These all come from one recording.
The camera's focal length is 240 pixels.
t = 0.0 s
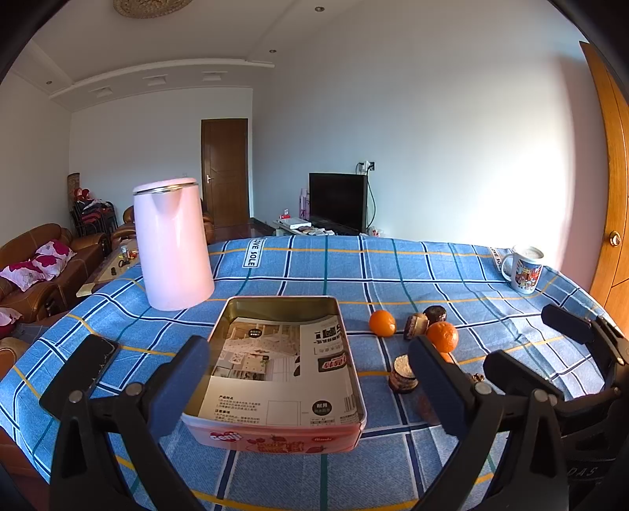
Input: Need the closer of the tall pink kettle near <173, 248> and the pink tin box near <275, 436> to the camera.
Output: the pink tin box
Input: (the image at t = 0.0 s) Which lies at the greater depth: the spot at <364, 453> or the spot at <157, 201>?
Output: It would be the spot at <157, 201>.
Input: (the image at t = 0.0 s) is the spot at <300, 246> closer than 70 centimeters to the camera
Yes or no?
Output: yes
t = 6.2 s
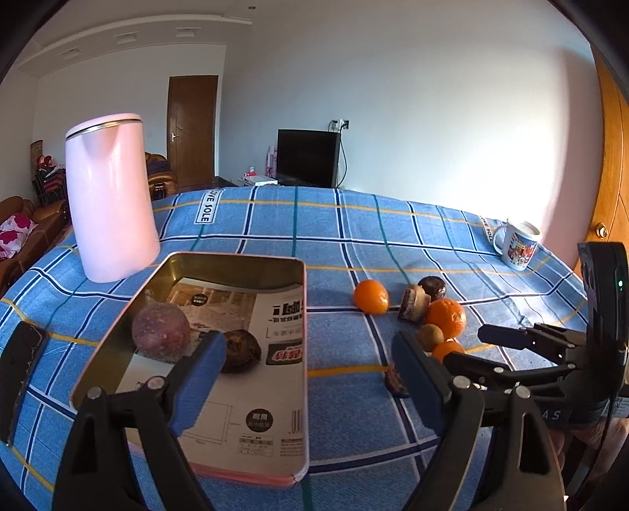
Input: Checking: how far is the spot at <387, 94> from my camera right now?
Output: 118.7 centimeters from the camera.
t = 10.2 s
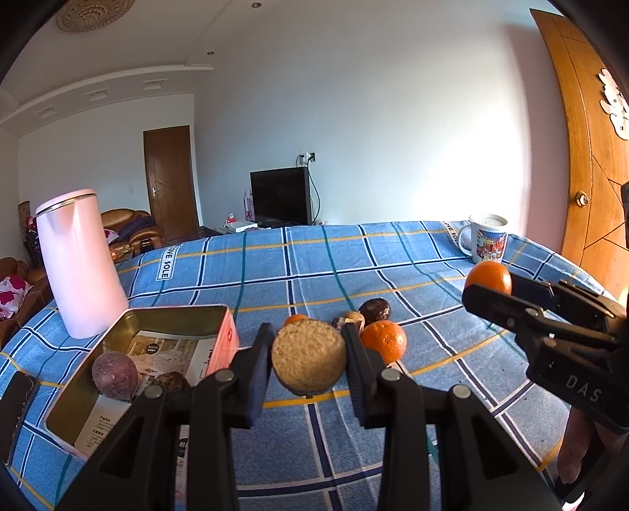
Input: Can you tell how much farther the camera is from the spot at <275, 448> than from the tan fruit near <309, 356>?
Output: It's 4.2 centimeters farther away.
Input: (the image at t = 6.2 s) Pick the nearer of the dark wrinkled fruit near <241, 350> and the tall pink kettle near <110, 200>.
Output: It looks like the dark wrinkled fruit is nearer.
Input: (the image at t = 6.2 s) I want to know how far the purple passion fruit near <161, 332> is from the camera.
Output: Estimated at 14.9 centimeters.
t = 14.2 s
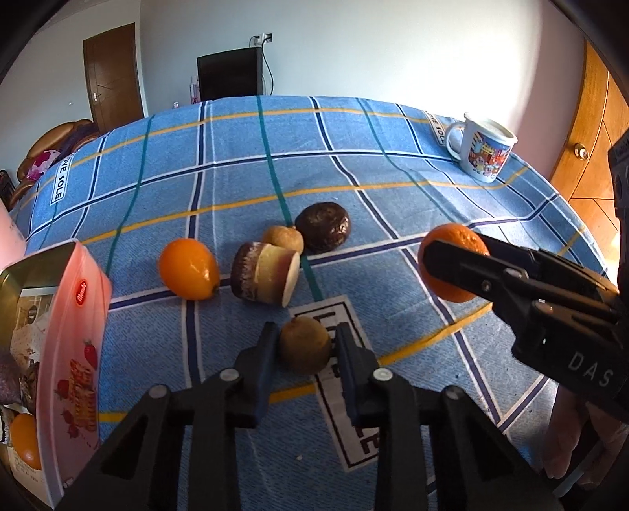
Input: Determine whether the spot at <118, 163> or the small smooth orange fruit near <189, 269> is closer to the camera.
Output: The small smooth orange fruit near <189, 269> is the nearer one.
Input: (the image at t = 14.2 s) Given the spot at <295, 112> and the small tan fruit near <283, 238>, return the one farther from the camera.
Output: I think the spot at <295, 112>.
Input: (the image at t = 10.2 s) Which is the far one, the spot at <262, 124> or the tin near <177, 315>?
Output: Looks like the spot at <262, 124>.
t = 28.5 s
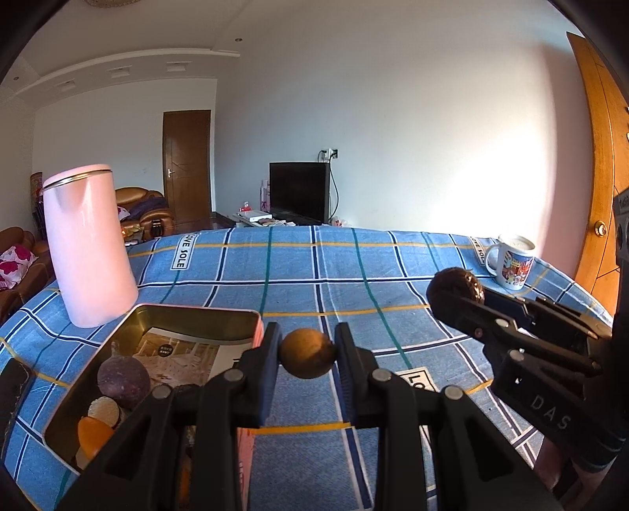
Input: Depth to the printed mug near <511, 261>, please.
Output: 35.0 centimeters.
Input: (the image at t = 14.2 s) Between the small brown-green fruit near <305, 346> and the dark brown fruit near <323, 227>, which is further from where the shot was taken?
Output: My answer is the dark brown fruit.
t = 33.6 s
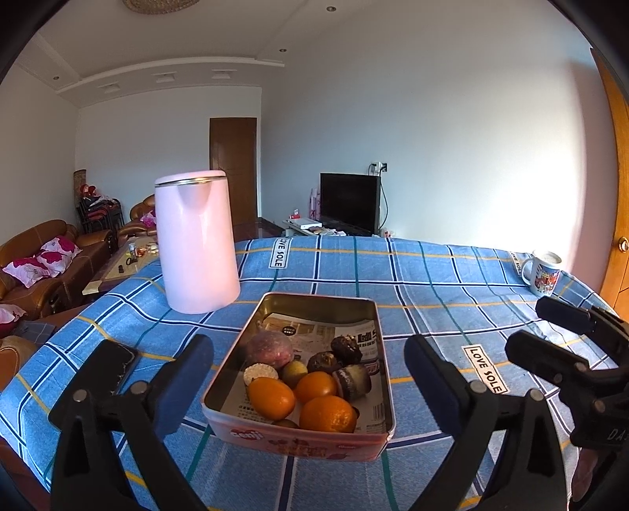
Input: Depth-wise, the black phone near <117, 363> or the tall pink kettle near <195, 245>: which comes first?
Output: It's the black phone.
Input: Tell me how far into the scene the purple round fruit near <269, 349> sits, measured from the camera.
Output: The purple round fruit near <269, 349> sits about 22.4 centimeters away.
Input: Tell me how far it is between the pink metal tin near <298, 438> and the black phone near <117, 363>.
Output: I get 23.8 centimeters.
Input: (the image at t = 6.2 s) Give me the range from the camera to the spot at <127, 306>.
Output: 15.4 centimeters, roughly.
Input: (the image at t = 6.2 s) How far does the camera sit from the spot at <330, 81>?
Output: 149.0 centimeters.
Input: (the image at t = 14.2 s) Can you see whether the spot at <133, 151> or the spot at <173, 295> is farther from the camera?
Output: The spot at <133, 151> lies farther out.
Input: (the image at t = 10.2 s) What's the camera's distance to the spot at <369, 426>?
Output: 6.5 centimeters, roughly.
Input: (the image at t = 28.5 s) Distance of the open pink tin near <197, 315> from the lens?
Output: About 22.9 centimeters from the camera.
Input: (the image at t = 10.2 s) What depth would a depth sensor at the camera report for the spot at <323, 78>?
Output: Somewhere near 133.2 centimeters.
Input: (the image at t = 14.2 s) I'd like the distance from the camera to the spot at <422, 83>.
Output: About 76.6 centimeters from the camera.
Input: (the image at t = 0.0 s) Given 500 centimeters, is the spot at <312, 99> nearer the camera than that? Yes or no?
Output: yes
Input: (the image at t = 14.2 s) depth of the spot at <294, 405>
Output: Maybe 10.2 centimeters.
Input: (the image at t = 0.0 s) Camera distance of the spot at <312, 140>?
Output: About 235.6 centimeters.
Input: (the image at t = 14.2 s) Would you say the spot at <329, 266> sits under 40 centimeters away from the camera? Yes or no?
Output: yes
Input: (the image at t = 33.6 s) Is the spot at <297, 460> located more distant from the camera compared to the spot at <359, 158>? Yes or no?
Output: no
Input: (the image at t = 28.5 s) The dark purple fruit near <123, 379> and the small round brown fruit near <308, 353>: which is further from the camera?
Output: The dark purple fruit lies farther out.
